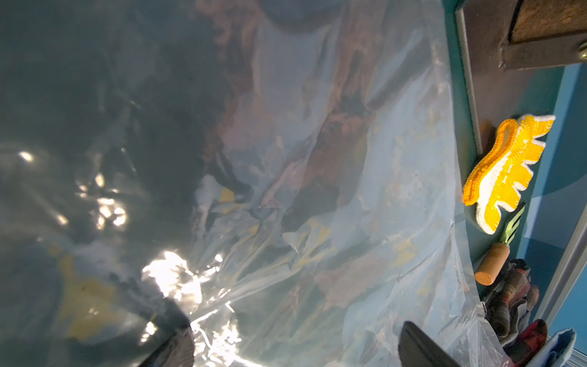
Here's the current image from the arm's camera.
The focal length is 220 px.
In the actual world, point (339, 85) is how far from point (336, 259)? around 0.086m
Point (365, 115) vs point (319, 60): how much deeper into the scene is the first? around 0.020m
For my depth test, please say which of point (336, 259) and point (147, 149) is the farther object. point (336, 259)
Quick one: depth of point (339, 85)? around 0.091m
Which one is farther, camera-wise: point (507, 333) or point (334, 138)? point (507, 333)
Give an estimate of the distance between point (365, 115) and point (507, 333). around 0.484m
